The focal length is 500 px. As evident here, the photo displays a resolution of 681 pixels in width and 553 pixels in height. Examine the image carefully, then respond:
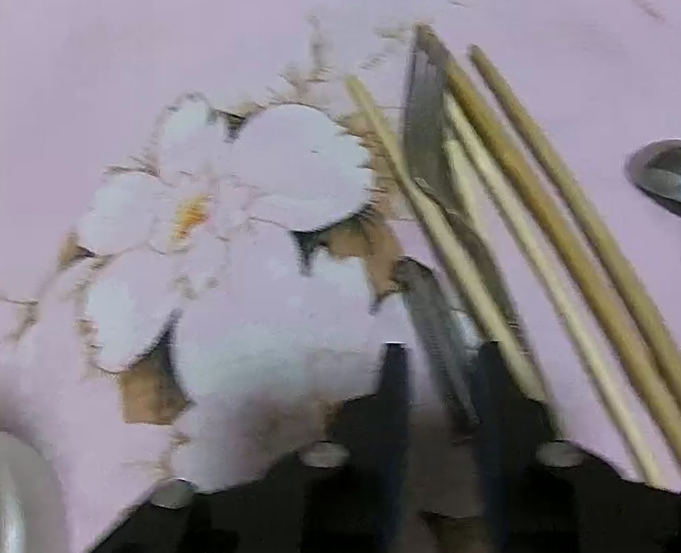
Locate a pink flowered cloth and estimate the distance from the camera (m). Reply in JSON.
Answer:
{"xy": [190, 10], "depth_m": 0.195}

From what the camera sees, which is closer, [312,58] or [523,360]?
[523,360]

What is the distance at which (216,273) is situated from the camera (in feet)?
0.46

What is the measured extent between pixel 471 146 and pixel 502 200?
0.02 m

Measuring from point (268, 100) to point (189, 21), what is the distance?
68 millimetres

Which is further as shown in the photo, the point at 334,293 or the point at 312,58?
the point at 312,58

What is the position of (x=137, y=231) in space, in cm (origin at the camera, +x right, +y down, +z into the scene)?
(-6.5, -1.3, 14.8)

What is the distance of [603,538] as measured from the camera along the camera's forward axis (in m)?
0.06

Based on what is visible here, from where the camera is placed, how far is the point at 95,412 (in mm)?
125

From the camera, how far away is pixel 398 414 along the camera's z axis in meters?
0.09

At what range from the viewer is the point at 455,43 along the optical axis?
7.21 inches

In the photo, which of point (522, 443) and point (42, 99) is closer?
point (522, 443)

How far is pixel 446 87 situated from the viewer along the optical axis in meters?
0.17

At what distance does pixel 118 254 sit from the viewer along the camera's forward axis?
0.14 meters

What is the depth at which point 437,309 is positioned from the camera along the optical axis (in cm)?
13.6

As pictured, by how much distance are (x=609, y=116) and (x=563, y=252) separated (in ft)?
0.23

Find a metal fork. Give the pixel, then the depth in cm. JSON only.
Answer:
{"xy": [429, 149], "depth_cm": 16.0}

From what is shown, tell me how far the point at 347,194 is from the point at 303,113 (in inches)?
1.47

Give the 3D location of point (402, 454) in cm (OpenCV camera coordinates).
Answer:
(1.0, 3.2, 8.6)
